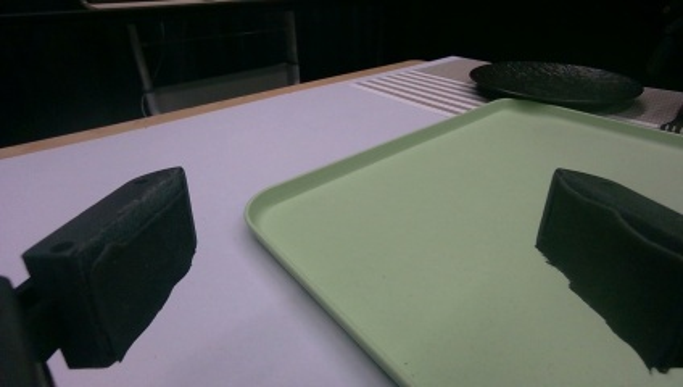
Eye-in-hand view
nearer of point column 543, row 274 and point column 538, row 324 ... Point column 538, row 324.
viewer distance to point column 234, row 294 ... 20.2 cm.
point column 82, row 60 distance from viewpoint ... 134.1 cm.
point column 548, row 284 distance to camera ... 19.9 cm.
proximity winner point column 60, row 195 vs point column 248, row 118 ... Point column 60, row 195.
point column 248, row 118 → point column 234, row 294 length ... 28.9 cm.
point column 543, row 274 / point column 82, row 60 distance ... 169.2 cm.
